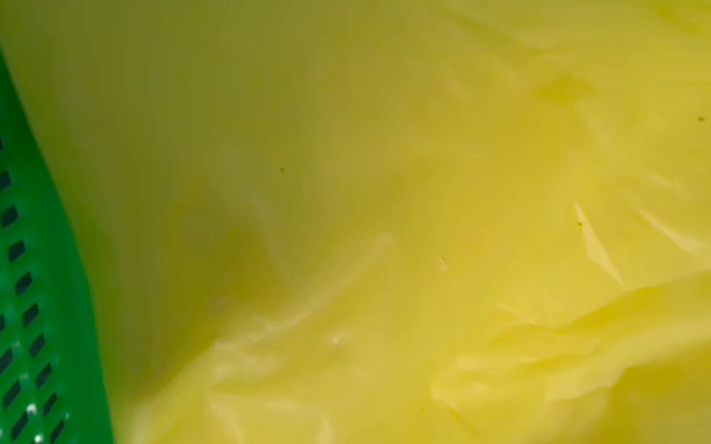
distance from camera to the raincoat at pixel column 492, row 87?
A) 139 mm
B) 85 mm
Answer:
A)
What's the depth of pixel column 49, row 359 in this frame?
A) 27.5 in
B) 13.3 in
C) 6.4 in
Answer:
C)
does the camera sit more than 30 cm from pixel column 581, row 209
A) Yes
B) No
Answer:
B)
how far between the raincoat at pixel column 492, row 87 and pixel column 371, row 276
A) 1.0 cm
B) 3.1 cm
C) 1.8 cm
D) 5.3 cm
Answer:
D)
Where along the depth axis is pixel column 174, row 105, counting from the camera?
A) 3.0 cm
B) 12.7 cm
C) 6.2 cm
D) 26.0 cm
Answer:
B)
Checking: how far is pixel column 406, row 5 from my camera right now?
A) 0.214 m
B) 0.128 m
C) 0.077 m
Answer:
B)
